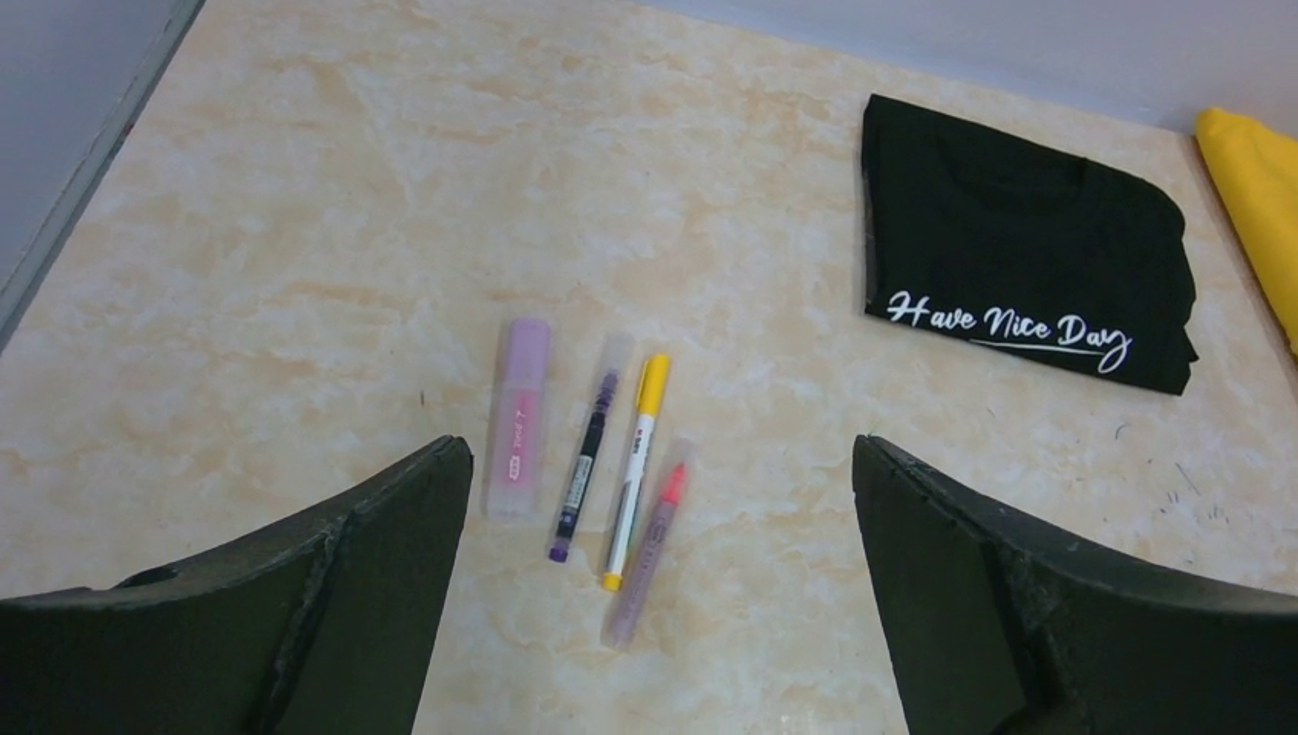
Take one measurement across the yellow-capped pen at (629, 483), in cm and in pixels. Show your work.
Actual span: about 13.9 cm
Edge pixels: (606, 589), (659, 355)
Span in the image = sqrt((659 - 606)^2 + (589 - 355)^2) = 240 px
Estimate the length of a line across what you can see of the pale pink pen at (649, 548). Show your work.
Actual span: about 12.0 cm
Edge pixels: (615, 646), (687, 441)
Span in the image = sqrt((687 - 615)^2 + (646 - 441)^2) = 217 px
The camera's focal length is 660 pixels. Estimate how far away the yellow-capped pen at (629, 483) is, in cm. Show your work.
Depth = focal length * actual span / span in the image = 660 * 13.9 / 240 = 38.2 cm
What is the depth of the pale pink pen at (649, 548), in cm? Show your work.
Depth = focal length * actual span / span in the image = 660 * 12.0 / 217 = 36.5 cm
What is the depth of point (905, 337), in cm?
46.4
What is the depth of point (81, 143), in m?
0.404
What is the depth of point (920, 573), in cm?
10.9
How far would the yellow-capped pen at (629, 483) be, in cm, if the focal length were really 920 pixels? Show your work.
Depth = focal length * actual span / span in the image = 920 * 13.9 / 240 = 53.3 cm
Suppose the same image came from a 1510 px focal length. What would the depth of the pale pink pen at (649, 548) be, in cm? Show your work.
Depth = focal length * actual span / span in the image = 1510 * 12.0 / 217 = 83.5 cm
